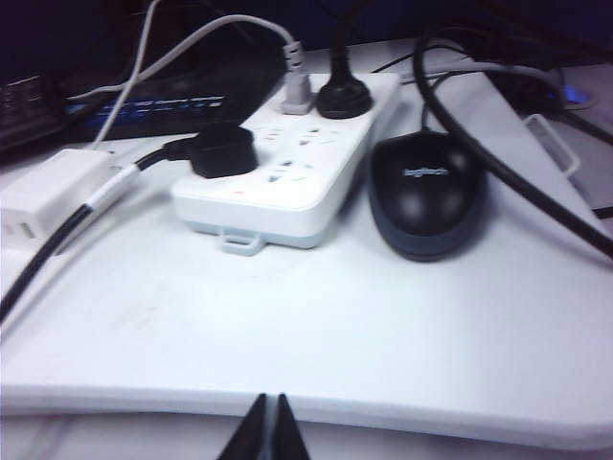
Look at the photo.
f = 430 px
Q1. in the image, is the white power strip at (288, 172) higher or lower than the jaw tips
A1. Higher.

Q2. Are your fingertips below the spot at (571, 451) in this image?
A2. No.

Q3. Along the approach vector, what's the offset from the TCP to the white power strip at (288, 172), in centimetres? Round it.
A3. Roughly 15 cm.

